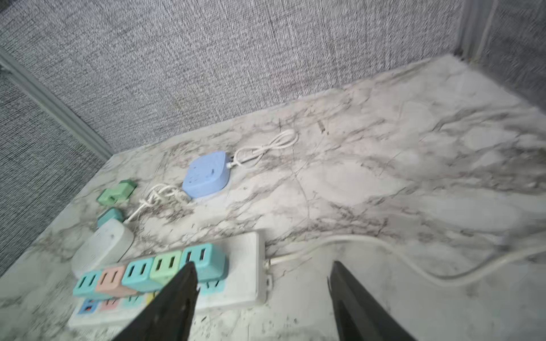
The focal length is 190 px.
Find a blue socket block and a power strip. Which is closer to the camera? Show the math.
Blue socket block: pixel (207, 176), depth ≈ 39.8 cm
Power strip: pixel (239, 291), depth ≈ 22.4 cm
Compare the depths: 22.4 < 39.8
Answer: power strip
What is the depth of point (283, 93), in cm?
53.4
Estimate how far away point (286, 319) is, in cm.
21.5
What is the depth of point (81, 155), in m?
0.70
